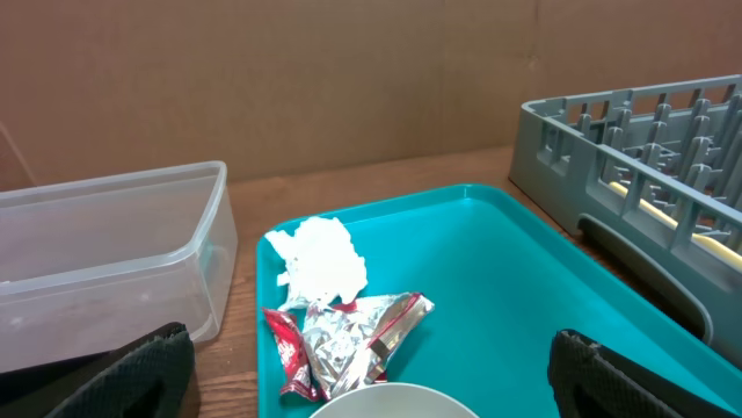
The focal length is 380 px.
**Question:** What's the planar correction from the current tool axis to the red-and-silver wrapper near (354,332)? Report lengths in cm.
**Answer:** It's 1.3 cm to the left and 13.0 cm down in the gripper's frame.

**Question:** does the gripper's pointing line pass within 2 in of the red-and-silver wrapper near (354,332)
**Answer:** no

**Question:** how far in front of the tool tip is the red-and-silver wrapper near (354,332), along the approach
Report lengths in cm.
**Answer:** Estimated 13.8 cm.

